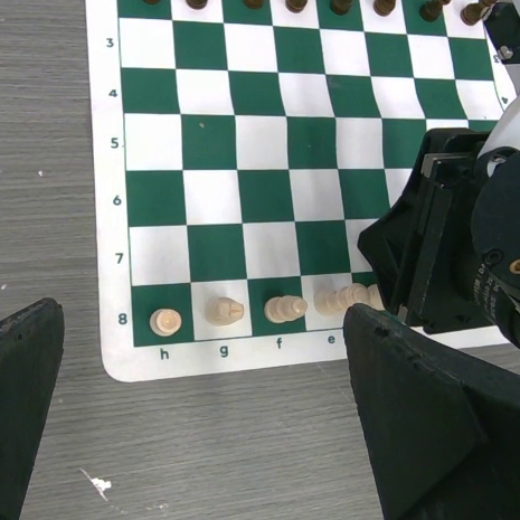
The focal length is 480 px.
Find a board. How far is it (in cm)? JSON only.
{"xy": [267, 106], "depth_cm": 33.7}
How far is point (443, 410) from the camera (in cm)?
8.6
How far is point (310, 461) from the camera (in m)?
0.302
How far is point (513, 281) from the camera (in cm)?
15.1
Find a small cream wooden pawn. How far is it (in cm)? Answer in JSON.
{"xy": [284, 308], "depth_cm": 28.3}
